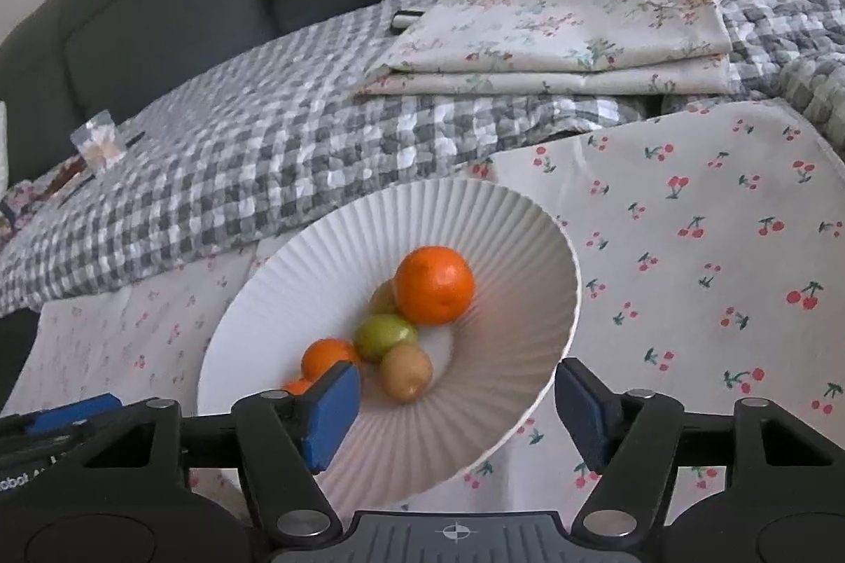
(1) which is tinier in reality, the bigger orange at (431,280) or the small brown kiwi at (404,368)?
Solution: small brown kiwi
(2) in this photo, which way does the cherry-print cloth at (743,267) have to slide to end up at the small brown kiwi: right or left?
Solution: left
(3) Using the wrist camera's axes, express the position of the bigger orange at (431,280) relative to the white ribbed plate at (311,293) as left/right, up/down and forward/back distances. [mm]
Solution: right by 79, then up by 13, then back by 61
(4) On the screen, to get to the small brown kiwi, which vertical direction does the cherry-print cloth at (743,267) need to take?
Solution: down
